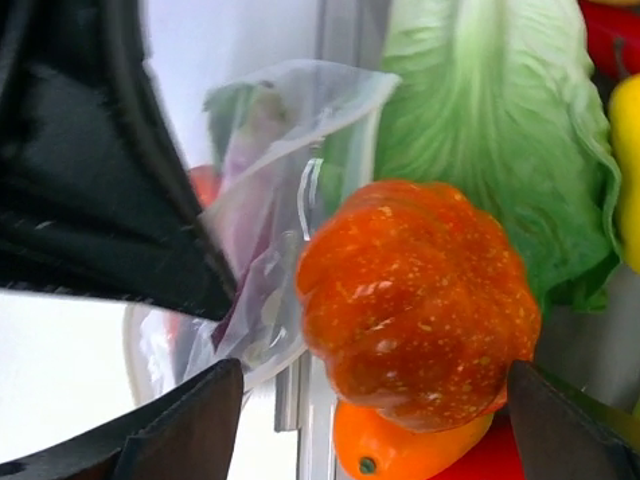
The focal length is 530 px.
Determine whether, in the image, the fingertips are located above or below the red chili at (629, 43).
below
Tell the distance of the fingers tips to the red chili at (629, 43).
18.7 centimeters
